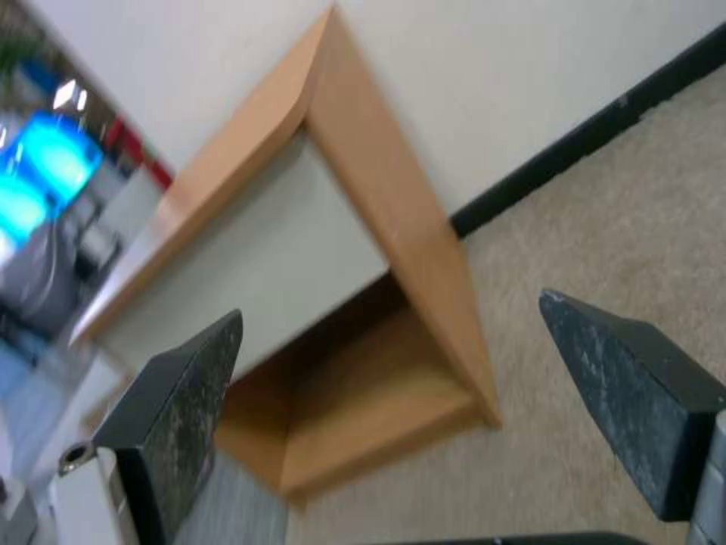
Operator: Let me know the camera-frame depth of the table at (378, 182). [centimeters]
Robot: 42.6cm.
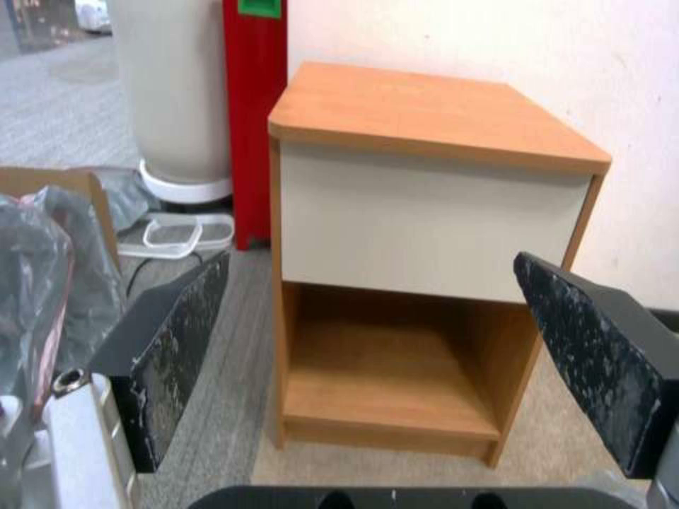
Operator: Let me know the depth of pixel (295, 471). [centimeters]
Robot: 58.0cm.
